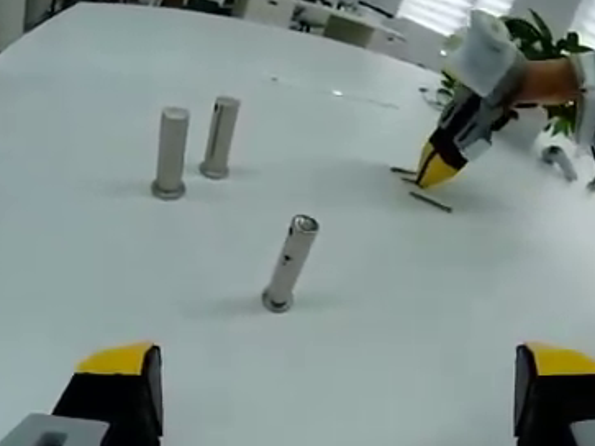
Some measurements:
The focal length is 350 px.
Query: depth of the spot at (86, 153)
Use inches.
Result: ~10.0 in
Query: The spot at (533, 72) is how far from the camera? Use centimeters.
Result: ~25.4 cm
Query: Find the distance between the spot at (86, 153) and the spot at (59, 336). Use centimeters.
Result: ~17.4 cm
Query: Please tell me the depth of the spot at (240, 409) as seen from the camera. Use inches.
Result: ~5.9 in
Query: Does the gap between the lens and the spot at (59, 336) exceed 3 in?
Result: Yes
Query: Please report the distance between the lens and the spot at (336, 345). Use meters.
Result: ~0.193 m
